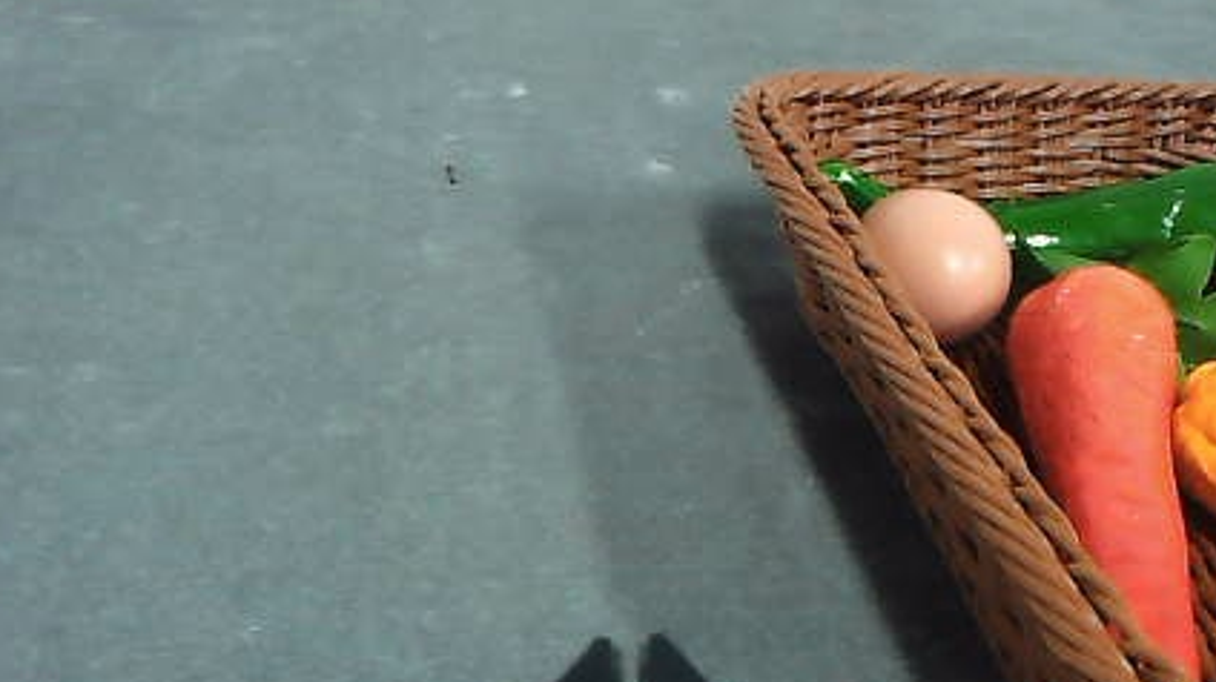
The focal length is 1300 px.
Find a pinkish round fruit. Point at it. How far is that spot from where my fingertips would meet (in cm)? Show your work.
Where the fingertips would meet: pixel (642, 672), depth ≈ 12.3 cm
Pinkish round fruit: pixel (939, 262), depth ≈ 35.5 cm
Ahead = object depth − fingertip depth = 35.5 − 12.3 = 23.2 cm
Right of the fingertips ≈ 8.3 cm
Down from the fingertips ≈ -5.6 cm
Distance = √(ahead² + right² + down²) = √(23.2² + 8.3² + (-5.6)²) = 25.3 cm
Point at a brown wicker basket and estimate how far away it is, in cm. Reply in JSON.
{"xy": [1039, 617], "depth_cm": 22.4}
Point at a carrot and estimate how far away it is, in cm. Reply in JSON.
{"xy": [1108, 431], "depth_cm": 30.1}
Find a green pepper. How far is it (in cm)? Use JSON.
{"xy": [1185, 207], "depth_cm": 38.8}
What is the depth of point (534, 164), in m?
0.481
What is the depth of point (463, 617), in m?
0.289
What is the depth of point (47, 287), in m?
0.380
